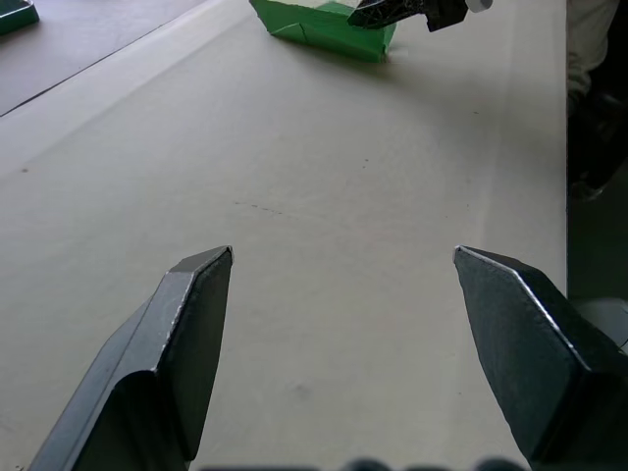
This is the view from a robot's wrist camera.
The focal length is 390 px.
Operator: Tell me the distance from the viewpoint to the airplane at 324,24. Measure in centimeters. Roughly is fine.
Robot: about 35 cm
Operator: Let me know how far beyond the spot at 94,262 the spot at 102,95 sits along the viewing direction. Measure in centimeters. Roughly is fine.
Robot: about 10 cm
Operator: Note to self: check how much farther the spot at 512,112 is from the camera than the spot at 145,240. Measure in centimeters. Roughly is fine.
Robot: about 12 cm
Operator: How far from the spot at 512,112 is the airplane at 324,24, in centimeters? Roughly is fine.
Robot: about 19 cm
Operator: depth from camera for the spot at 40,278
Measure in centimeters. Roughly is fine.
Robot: about 20 cm
